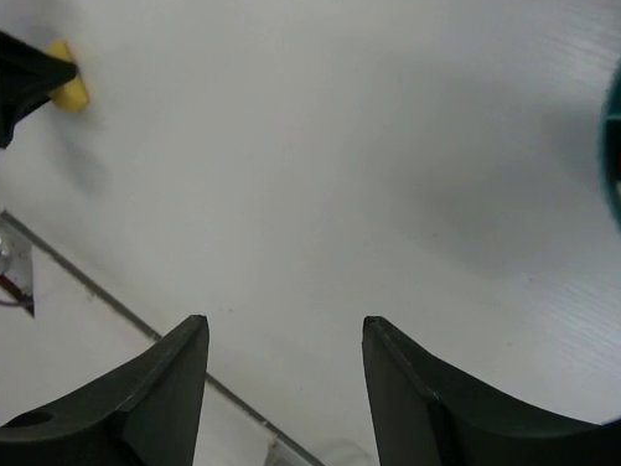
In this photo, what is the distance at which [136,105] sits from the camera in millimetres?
447

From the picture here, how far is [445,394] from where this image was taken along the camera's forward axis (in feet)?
0.280

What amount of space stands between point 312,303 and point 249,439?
0.190 metres

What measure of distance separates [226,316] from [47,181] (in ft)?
0.944

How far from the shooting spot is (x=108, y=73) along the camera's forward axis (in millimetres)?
455

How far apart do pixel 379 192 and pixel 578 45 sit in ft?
0.460

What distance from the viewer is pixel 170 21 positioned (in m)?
0.398

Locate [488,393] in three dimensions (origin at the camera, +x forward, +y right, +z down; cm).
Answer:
(8.7, 3.2, 2.9)

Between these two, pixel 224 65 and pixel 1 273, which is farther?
pixel 1 273

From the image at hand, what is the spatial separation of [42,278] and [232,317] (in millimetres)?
331

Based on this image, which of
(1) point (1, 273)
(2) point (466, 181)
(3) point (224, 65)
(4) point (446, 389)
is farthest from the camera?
(1) point (1, 273)

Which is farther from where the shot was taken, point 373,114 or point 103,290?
point 103,290

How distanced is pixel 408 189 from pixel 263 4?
0.165 metres

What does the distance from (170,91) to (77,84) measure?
0.411 ft

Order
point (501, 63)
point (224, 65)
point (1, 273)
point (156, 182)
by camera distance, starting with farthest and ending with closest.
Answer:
point (1, 273) > point (156, 182) > point (224, 65) > point (501, 63)

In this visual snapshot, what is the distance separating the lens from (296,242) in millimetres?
393

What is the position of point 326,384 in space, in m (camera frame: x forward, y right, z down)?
(0.420, 0.014, 0.132)

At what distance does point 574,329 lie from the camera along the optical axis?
0.975 ft

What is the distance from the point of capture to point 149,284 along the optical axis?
51.7cm

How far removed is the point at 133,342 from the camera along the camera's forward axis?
557 mm

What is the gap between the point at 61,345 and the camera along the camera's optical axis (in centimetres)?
66.2

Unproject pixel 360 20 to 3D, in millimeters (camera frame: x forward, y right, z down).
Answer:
(315, 31, -134)

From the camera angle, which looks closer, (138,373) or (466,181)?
(138,373)
